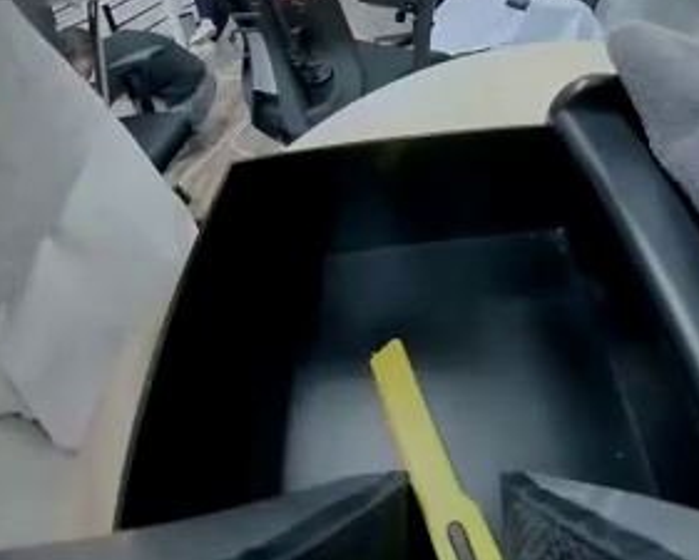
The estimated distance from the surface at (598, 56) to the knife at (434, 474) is 42.8 centimetres.
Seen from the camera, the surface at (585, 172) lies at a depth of 9.7 centimetres.
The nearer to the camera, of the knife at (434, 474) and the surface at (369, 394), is the knife at (434, 474).
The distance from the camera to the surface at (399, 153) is 13.2 centimetres.
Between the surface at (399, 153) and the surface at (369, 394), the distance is 8.8 centimetres.
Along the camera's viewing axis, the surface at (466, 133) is 12.3 centimetres out.
